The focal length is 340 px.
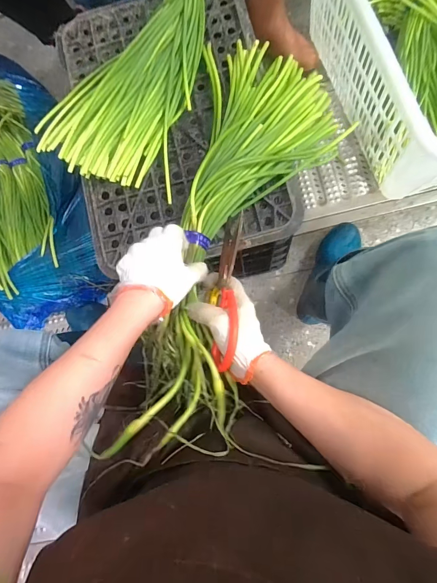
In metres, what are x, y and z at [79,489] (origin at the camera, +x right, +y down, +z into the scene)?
(-0.156, 0.222, 0.380)

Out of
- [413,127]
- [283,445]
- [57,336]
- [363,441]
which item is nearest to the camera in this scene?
[363,441]

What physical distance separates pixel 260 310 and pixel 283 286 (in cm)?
7.5

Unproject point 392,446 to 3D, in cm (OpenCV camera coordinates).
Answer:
(15.0, 13.4, 29.1)

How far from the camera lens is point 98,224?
1.812 ft

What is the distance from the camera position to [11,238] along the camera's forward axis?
78.3 centimetres

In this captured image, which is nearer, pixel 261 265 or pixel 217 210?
pixel 217 210

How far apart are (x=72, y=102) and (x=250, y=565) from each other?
653 millimetres

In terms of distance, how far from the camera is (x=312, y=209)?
0.783 m

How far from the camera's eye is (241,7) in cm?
56.9

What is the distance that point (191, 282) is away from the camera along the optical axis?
420 mm

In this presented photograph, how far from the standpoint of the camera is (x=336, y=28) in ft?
2.204

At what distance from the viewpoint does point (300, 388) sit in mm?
352

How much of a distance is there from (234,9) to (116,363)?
61.2 cm

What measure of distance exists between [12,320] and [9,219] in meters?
0.239

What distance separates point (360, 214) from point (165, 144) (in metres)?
0.472

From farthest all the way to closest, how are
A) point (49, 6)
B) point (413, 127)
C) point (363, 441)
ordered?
point (49, 6), point (413, 127), point (363, 441)

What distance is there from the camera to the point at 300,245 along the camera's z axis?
785mm

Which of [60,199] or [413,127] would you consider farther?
[60,199]

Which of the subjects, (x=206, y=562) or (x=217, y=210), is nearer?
(x=206, y=562)

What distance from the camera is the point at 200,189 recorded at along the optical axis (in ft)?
1.589

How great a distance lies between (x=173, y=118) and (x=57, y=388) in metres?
0.453

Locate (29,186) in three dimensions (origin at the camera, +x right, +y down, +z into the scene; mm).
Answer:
(-460, -256, 823)
